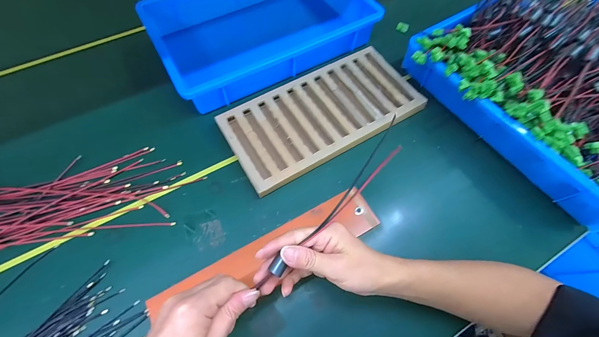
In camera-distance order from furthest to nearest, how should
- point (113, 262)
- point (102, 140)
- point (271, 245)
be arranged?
1. point (102, 140)
2. point (113, 262)
3. point (271, 245)

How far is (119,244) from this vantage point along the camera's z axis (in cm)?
39.9

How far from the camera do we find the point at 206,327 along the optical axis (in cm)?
23.5

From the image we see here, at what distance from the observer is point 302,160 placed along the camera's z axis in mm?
442

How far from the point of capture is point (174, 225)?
1.355 feet

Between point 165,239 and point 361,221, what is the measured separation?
0.30m

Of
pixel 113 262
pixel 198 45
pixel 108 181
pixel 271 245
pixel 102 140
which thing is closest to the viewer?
pixel 271 245

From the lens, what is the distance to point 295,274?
31.8cm

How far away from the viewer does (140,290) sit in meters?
0.37

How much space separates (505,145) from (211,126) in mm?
506

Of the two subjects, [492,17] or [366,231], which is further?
[492,17]

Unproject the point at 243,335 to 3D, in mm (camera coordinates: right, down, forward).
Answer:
(-75, 222, 350)

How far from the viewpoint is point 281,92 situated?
0.50m

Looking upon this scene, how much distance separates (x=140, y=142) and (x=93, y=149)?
0.283 ft

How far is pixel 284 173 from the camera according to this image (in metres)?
0.43

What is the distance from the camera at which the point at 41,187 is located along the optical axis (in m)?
0.43

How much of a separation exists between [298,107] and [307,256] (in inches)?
11.41

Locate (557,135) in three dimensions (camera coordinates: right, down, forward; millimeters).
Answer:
(370, -47, 377)

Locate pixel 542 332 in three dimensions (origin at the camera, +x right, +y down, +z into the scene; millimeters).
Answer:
(265, 179, 287)

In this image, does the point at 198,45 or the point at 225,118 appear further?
the point at 198,45

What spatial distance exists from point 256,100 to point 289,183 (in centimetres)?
17.5

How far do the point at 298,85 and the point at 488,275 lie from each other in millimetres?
412

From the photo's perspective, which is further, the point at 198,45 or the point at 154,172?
the point at 198,45
